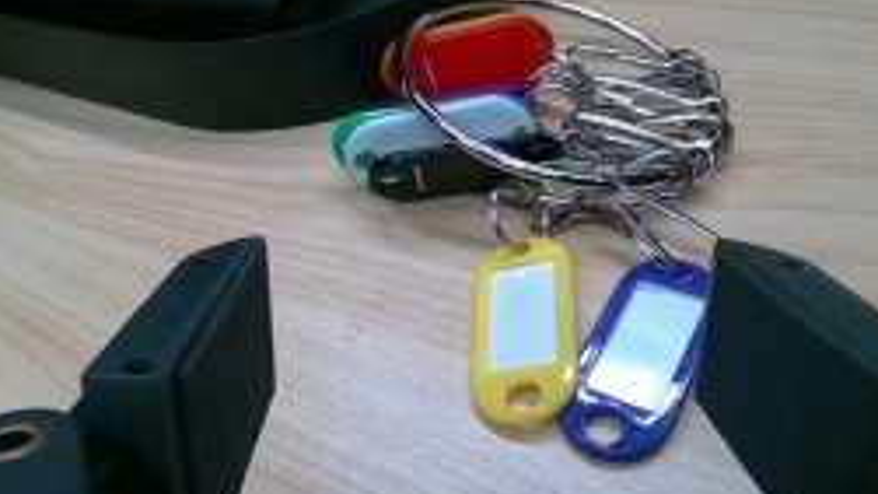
<question>Jaw opening for the yellow tag located at (522, 380), in cm?</question>
<answer>2.0 cm</answer>
